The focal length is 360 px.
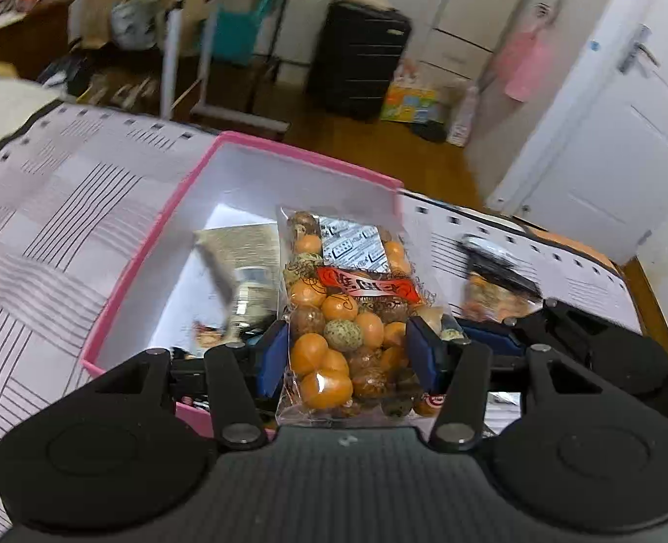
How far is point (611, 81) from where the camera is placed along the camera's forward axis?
89.4 cm

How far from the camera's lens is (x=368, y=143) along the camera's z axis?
1477mm

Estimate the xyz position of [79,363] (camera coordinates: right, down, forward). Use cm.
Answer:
(-23.3, 8.9, 26.8)

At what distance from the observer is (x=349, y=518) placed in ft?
0.141

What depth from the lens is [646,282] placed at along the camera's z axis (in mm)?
1355

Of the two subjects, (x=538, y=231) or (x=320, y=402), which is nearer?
(x=320, y=402)

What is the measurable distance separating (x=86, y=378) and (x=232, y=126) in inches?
47.66

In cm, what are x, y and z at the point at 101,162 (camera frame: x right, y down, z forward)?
(-32.4, -14.3, 41.5)

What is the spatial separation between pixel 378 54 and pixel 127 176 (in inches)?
49.49

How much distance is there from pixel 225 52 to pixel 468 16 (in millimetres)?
1115

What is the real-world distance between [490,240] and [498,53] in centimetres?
140.7

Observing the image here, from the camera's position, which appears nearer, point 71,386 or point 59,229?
point 71,386

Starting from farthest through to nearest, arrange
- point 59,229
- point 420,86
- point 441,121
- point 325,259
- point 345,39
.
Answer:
1. point 441,121
2. point 420,86
3. point 345,39
4. point 59,229
5. point 325,259

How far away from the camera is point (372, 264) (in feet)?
0.630

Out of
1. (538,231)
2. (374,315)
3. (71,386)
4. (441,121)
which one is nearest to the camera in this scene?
(374,315)

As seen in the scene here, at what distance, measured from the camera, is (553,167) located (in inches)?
48.28

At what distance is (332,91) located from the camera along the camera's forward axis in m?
1.439

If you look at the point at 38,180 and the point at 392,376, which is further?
the point at 38,180

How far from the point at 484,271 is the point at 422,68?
1479 mm

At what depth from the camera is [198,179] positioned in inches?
12.92

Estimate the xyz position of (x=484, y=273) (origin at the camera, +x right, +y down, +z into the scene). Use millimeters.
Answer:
(199, 5, 458)

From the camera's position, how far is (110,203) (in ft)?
1.239

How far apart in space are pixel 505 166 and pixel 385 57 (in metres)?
0.668
